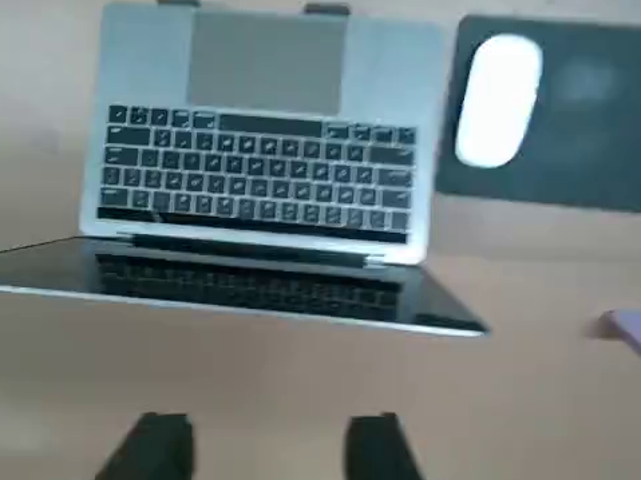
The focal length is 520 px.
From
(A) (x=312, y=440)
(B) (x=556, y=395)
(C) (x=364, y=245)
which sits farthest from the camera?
(A) (x=312, y=440)

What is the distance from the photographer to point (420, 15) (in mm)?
484

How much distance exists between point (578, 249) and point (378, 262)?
0.739ft

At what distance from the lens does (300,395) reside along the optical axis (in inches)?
23.33

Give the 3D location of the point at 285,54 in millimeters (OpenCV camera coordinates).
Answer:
(-31, -163, 463)

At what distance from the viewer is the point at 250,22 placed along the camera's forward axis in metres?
0.465

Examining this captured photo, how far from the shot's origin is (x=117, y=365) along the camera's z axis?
599 mm

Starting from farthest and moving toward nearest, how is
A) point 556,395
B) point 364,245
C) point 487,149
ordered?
point 556,395, point 487,149, point 364,245

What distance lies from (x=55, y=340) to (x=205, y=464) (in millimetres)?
238

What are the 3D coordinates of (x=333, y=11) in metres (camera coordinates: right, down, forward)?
(0.011, -0.202, 0.470)

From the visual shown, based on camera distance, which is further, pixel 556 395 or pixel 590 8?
pixel 556 395

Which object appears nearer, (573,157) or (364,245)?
(364,245)

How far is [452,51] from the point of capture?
489 millimetres

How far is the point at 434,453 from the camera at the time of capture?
0.601m

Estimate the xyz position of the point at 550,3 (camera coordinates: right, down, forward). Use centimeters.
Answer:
(20.3, -20.9, 47.5)

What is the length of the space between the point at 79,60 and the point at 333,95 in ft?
0.856

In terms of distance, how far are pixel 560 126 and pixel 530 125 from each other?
0.027m

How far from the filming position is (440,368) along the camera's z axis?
572mm

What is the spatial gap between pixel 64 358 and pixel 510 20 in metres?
0.598

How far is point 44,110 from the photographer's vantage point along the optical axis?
1.731 ft

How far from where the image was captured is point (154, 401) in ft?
1.997

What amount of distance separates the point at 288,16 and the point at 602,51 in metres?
0.283
